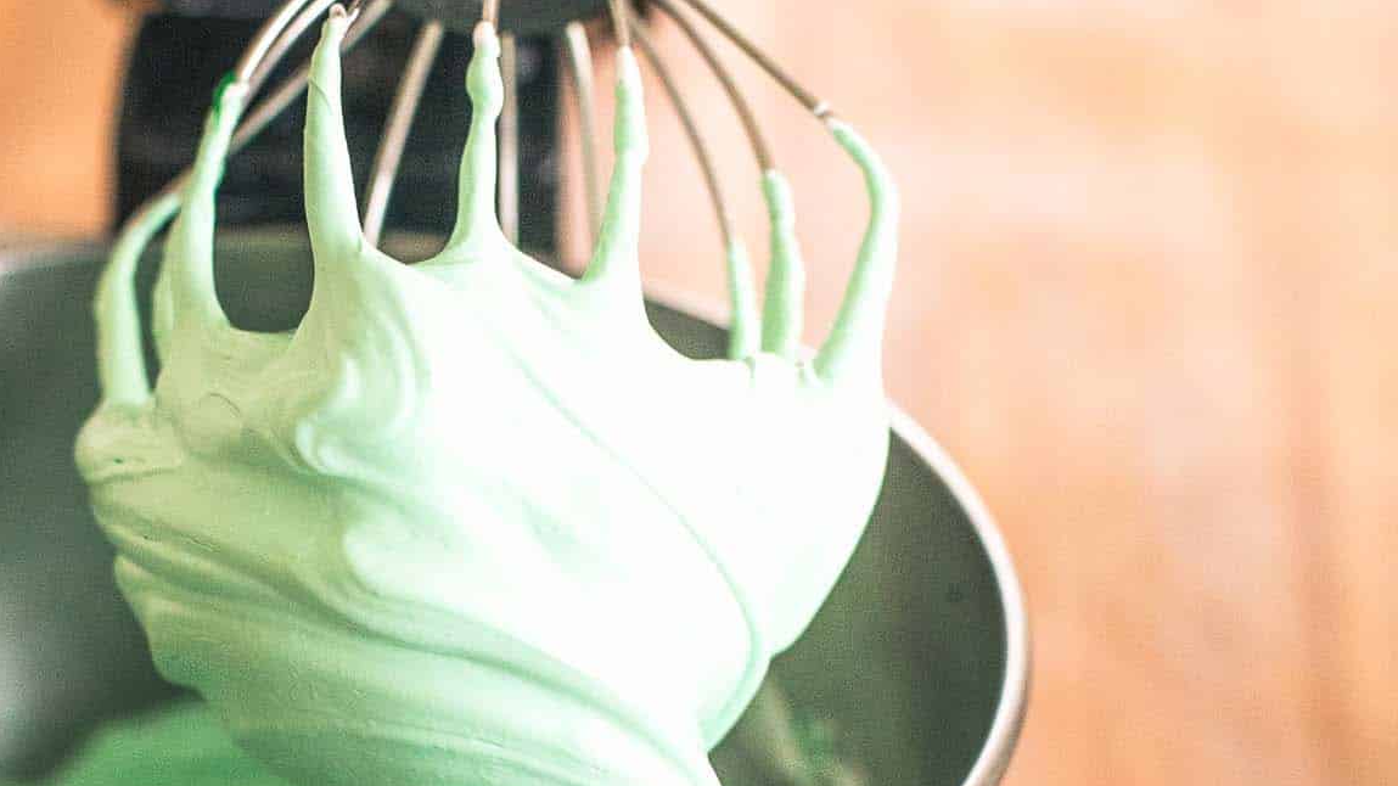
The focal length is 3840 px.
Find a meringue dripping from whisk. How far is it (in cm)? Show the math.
Location: (488, 505)
Opposite edges: (108, 267), (756, 684)
Apparent span = √((756 − 108)² + (684 − 267)²) = 771 px
Actual span ≈ 11.0 cm
Distance from the camera = focal length × actual span / apparent span = 3840 × 11.0 / 771 = 54.8 cm
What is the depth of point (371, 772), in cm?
55.0
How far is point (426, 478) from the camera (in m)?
0.534
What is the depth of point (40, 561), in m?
0.764
